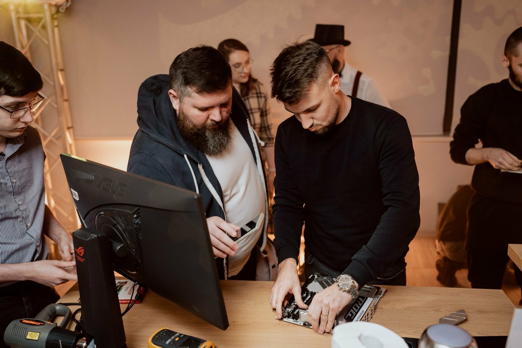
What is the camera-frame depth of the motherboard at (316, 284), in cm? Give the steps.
Edges: (291, 297), (373, 314)
True size across the view ≈ 26.4 cm
Apparent size = √((373 − 291)² + (314 − 297)²) = 84 px
Focal length ≈ 370 px
Depth = focal length × true size ÷ apparent size = 370 × 26.4 ÷ 84 = 116.3 cm
